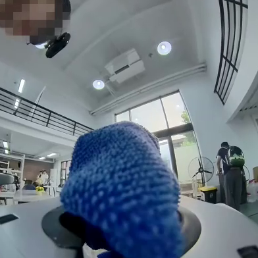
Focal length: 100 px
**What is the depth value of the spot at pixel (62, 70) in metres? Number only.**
4.35

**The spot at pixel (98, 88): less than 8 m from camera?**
Yes.

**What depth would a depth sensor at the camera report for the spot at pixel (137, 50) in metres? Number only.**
3.83

